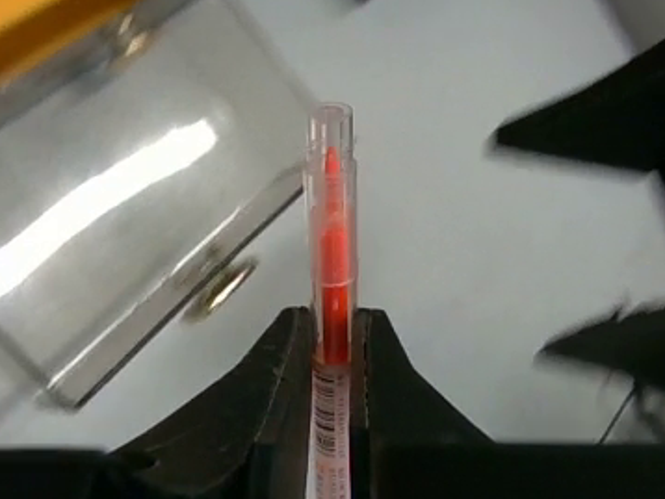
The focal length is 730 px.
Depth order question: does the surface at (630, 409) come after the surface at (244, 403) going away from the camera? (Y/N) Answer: Y
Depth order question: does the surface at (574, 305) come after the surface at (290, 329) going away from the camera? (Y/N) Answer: Y
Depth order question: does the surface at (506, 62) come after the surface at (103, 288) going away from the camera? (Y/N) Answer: Y
